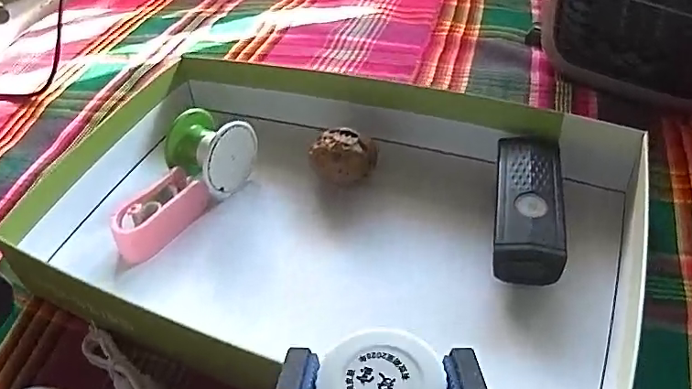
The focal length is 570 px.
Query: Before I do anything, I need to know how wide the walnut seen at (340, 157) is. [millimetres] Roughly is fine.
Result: Around 28 millimetres across.
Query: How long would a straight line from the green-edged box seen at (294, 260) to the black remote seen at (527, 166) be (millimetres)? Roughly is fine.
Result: Roughly 101 millimetres.
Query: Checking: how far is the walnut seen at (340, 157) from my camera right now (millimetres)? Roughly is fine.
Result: 236 millimetres.
